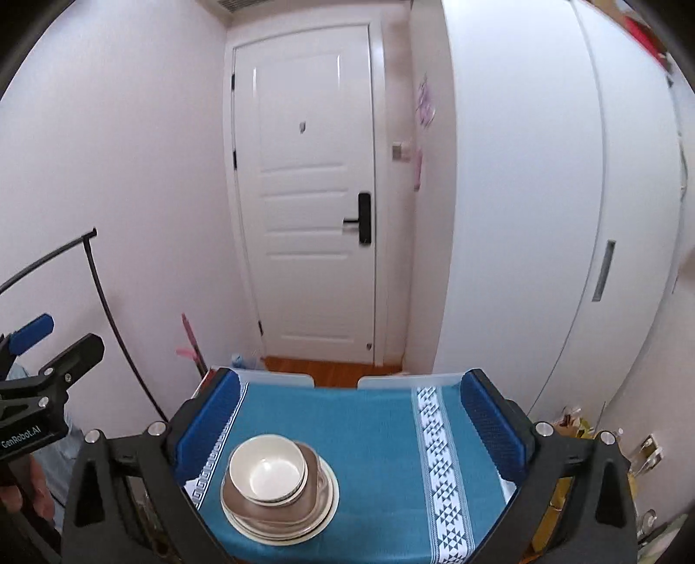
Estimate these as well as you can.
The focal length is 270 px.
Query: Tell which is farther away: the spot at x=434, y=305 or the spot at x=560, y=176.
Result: the spot at x=434, y=305
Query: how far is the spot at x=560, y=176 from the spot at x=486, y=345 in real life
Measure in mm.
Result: around 507 millimetres
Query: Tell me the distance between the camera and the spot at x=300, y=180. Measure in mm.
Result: around 1283 millimetres
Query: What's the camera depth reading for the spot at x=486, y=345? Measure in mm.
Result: around 694 millimetres
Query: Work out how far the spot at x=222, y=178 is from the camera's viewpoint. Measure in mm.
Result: around 1268 millimetres
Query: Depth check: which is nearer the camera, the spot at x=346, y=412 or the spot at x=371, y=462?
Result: the spot at x=371, y=462
